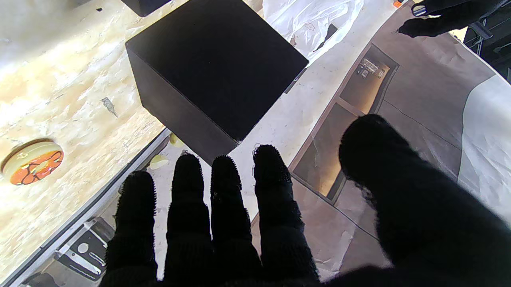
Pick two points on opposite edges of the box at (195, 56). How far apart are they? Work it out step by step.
Real span ≈ 14.2 cm
Edges: (157, 21), (262, 116)
Span in pixels = √((262 − 157)² + (116 − 21)²) = 142 px
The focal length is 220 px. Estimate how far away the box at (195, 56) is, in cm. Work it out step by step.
Depth = focal length × real span / span in pixels = 220 × 14.2 / 142 = 22.0 cm
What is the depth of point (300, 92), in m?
0.71
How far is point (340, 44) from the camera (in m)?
0.85
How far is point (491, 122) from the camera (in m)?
0.82
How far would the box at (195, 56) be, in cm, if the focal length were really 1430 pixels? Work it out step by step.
Depth = focal length × real span / span in pixels = 1430 × 14.2 / 142 = 143.0 cm
